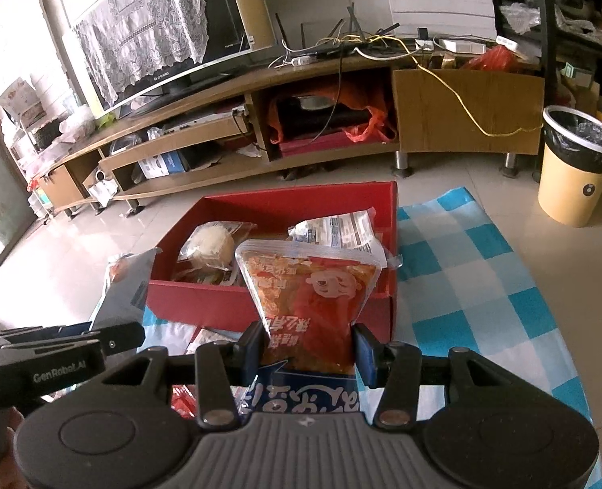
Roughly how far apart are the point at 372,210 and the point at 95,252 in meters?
1.23

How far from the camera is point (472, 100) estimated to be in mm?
600

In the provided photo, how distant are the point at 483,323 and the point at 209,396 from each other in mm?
272

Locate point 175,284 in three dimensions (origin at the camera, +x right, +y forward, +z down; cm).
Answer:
(-12.4, 27.7, 3.9)

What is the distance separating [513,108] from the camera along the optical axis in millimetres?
575

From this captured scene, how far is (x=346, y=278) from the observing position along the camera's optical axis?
15.1 cm

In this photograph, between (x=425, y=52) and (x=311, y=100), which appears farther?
(x=311, y=100)

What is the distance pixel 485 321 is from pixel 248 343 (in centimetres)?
24.6

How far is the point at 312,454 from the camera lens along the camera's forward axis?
4.4 cm

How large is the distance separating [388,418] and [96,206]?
1746mm

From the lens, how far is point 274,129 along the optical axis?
863 millimetres

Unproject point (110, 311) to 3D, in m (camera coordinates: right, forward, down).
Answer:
(-0.128, 0.167, 0.043)

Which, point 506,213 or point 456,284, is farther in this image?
point 506,213

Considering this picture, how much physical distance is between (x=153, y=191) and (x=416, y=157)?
0.97 meters

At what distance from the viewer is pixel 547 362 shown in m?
0.19

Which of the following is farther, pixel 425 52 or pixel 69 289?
pixel 69 289

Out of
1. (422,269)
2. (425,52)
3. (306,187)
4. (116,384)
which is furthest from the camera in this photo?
(425,52)

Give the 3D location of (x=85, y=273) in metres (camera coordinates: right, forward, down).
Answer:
(-0.890, 0.997, 0.106)

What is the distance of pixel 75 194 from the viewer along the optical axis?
1.26m

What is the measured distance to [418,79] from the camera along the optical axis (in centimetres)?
61.5

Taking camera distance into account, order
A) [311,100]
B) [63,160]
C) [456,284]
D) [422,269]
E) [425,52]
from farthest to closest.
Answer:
[63,160]
[311,100]
[425,52]
[422,269]
[456,284]

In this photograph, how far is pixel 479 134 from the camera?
66.3cm

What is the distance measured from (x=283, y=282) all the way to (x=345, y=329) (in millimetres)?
38
